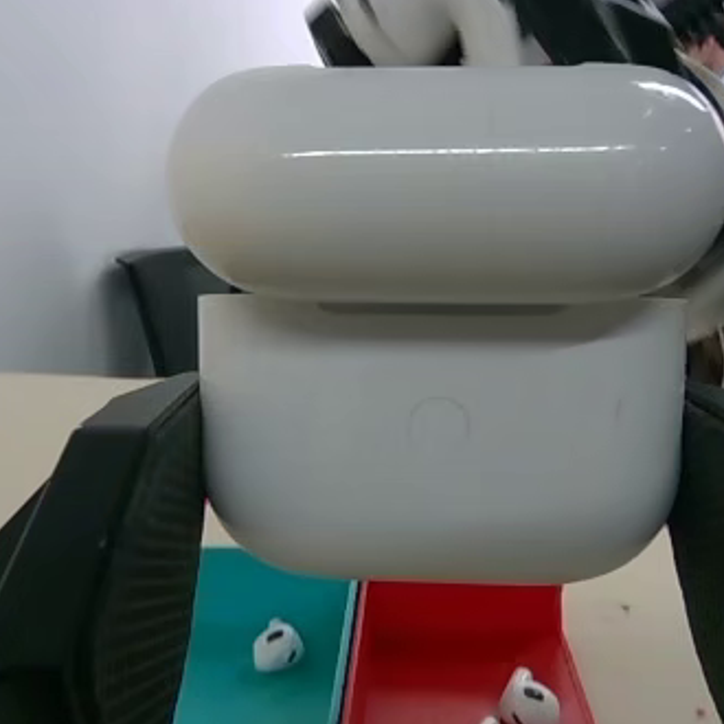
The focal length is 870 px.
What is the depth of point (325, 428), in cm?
8.8
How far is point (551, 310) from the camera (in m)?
0.09
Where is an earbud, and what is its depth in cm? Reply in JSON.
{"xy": [529, 707], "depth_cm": 31.0}
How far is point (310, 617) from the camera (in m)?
0.37
